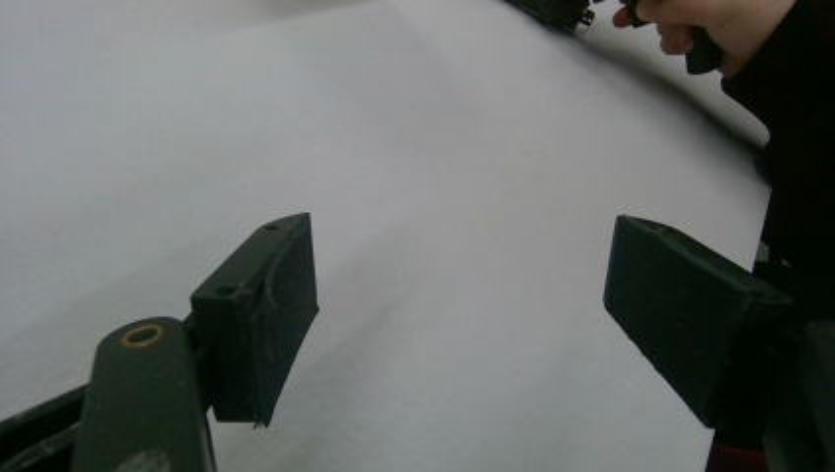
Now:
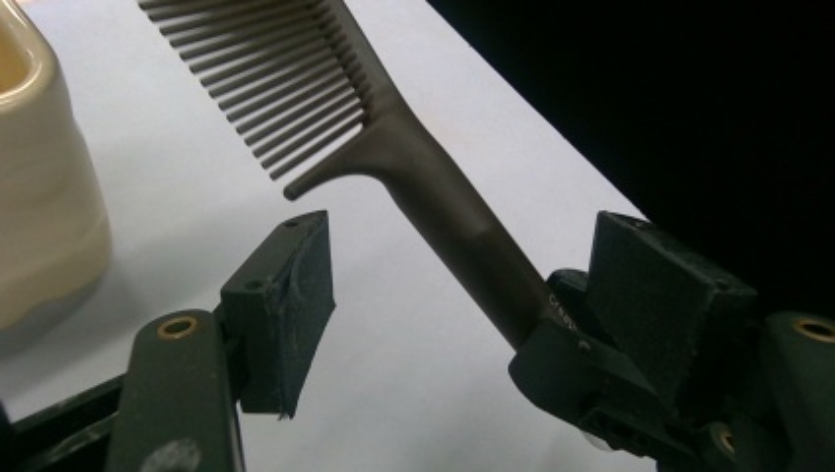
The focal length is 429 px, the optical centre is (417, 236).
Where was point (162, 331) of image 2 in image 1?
on the gripper
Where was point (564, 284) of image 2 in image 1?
moved
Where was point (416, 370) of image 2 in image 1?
[546, 58]
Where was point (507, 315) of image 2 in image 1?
moved
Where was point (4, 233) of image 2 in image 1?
out of view
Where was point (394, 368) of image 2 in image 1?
[533, 53]
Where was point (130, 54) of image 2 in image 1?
out of view
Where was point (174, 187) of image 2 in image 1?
out of view
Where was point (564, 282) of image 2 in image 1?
moved
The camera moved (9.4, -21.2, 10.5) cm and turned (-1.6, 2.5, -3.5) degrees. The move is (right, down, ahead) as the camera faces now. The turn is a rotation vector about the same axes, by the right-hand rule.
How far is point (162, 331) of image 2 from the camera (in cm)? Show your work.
Match in image 1: it moves with the camera, so can't triangulate
Depth ≈ 6.5 cm
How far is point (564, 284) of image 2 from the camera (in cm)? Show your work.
Match in image 1: it moved, so can't triangulate
Depth ≈ 12.4 cm
